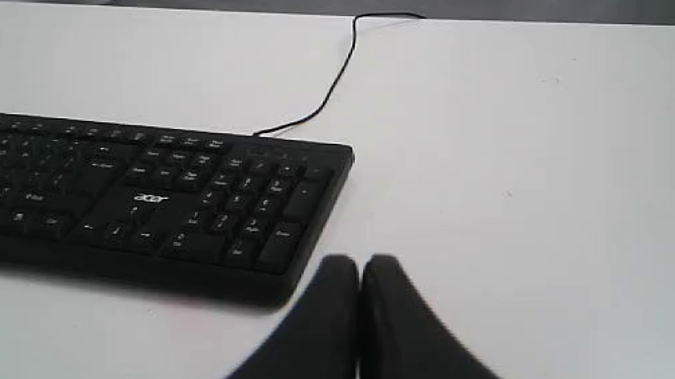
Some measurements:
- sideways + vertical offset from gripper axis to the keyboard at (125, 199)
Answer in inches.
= left 5.6; down 4.0
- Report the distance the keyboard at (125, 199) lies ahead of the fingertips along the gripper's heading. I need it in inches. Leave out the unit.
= 11.2
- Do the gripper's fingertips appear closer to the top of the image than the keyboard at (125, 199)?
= no
